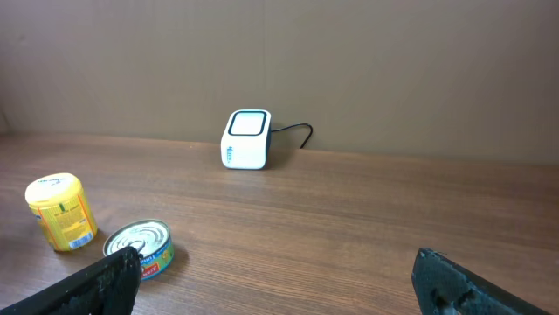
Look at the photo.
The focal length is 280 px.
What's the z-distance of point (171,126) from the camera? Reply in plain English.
Point (171,126) sits about 730 mm away.

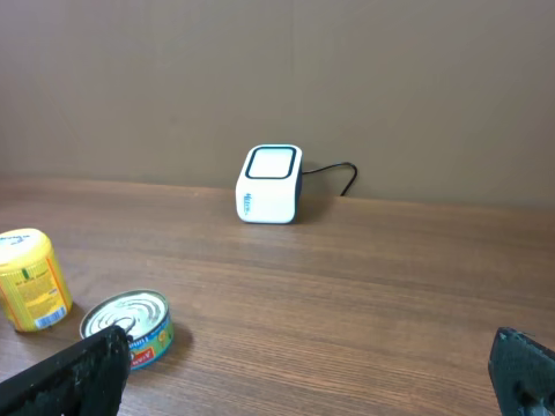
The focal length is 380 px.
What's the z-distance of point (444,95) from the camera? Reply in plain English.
Point (444,95) sits about 536 mm away.

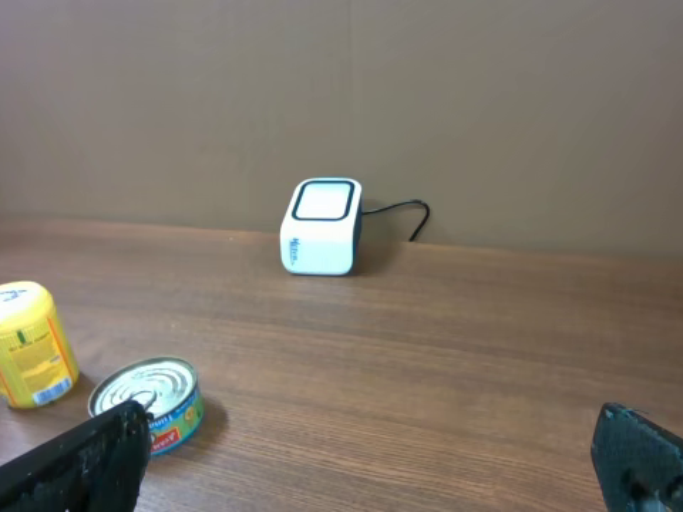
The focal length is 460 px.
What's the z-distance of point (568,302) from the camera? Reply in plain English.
Point (568,302) sits about 471 mm away.

